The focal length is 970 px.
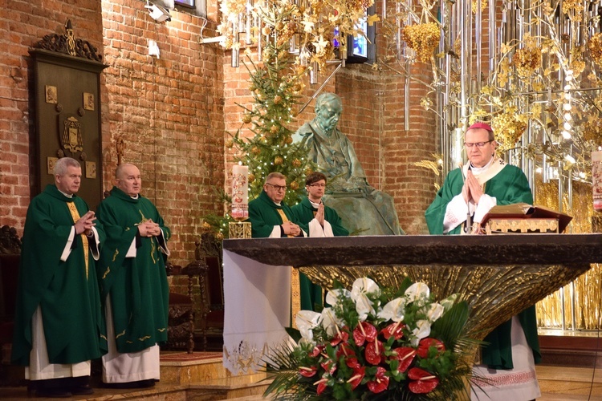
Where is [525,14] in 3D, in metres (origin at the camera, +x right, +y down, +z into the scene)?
(2.94, -2.44, 12.79)

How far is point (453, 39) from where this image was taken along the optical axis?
35.6 feet

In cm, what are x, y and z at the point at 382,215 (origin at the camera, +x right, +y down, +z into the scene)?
(92, 17, 1105)

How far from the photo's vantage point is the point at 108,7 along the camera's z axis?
33.6 feet

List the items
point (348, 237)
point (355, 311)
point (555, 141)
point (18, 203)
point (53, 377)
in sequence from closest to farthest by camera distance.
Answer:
point (355, 311)
point (348, 237)
point (53, 377)
point (18, 203)
point (555, 141)

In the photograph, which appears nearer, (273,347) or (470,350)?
(470,350)

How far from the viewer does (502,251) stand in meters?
4.39

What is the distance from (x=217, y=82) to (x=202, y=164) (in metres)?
1.09

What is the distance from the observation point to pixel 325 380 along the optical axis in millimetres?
3631

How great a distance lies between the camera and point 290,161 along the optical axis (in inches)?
386

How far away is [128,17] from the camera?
10484 millimetres

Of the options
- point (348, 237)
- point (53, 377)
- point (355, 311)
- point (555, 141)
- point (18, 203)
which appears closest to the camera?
point (355, 311)

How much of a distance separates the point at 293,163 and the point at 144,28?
7.89 ft

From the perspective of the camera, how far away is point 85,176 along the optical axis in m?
8.91

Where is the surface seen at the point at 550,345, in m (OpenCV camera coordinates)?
(2.32, 1.35, 9.08)

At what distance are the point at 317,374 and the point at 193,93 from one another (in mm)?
8074

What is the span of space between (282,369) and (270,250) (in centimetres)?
115

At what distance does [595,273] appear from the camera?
9875 millimetres

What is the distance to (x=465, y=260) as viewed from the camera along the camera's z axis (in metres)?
4.48

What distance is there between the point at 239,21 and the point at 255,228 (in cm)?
336

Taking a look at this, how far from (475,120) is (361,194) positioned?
285 cm

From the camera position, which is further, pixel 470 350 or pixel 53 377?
pixel 53 377
